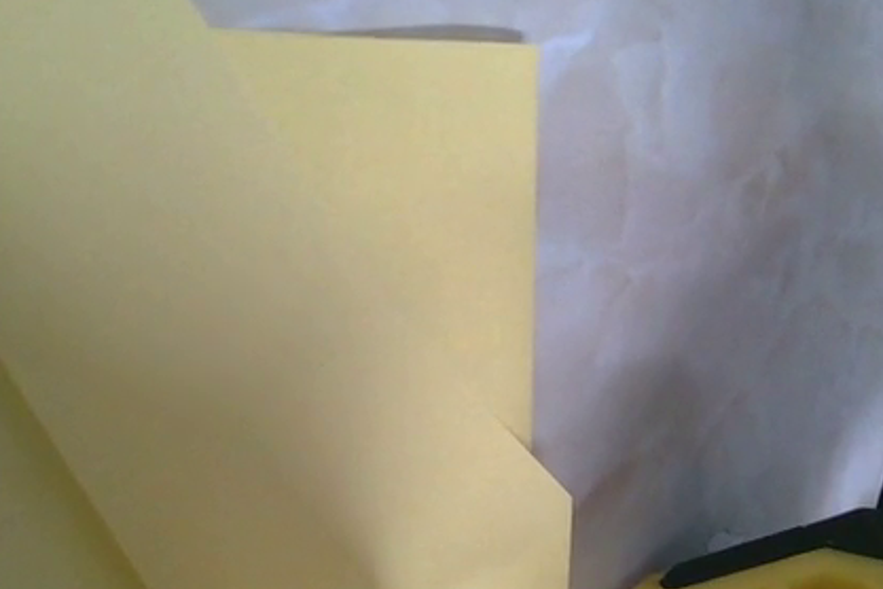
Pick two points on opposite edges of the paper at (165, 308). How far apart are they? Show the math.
True size ≈ 3.3 cm
Endpoints: (33, 407), (322, 193)
Size in the image = √((322 - 33)² + (407 - 193)²) = 360 px
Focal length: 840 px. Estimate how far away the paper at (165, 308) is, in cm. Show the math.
Depth = focal length × true size / size in the image = 840 × 3.3 / 360 = 7.7 cm
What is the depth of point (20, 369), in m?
0.07
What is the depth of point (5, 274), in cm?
6.3
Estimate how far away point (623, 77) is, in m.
0.11
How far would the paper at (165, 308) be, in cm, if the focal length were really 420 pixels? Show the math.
Depth = focal length × true size / size in the image = 420 × 3.3 / 360 = 3.9 cm
